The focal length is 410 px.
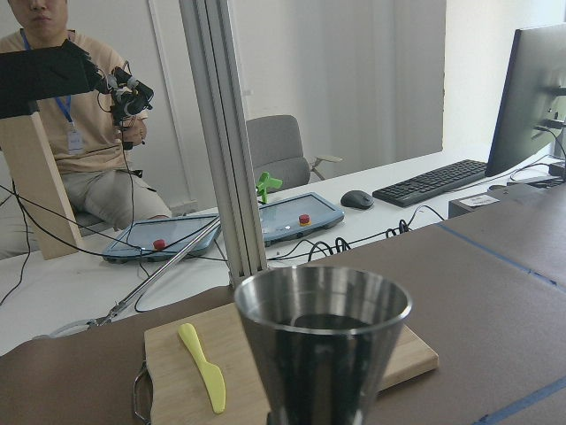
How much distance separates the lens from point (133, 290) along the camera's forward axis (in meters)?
0.901

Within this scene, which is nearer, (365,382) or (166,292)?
(365,382)

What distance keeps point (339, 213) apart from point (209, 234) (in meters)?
0.359

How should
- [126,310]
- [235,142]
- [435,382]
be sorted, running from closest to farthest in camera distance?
[435,382]
[235,142]
[126,310]

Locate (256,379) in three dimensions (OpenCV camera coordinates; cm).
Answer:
(-3.2, 19.3, 48.3)

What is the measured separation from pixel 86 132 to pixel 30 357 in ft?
3.664

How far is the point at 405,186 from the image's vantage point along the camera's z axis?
1.307 meters

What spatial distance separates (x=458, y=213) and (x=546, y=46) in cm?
41.0

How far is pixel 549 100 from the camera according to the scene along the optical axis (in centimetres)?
101.9

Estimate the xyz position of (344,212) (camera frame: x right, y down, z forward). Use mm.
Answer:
(180, -8, 1212)

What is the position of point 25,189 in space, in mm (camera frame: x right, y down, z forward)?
(-690, -67, 1096)

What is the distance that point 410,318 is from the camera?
1.897 ft

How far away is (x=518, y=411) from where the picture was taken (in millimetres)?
420

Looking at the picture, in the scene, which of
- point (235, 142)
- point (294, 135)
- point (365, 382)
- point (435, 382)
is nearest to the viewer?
point (365, 382)

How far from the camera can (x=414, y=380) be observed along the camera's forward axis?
0.474 m

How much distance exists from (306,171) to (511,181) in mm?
1227

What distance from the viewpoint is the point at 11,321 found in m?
0.893

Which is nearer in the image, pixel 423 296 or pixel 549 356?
pixel 549 356

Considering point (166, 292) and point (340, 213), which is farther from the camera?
point (340, 213)

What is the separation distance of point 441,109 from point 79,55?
6.198 feet

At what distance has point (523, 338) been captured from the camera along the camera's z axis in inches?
20.19

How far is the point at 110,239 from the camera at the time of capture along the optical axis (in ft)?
4.077

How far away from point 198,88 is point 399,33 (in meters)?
2.176
